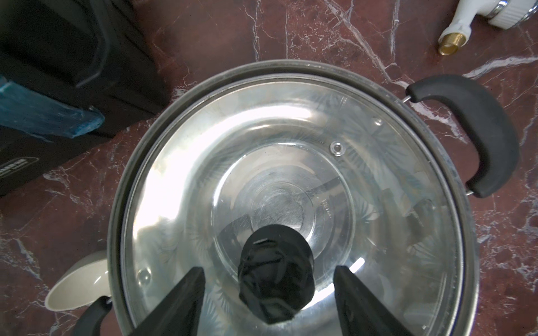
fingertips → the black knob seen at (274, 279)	0.007m.
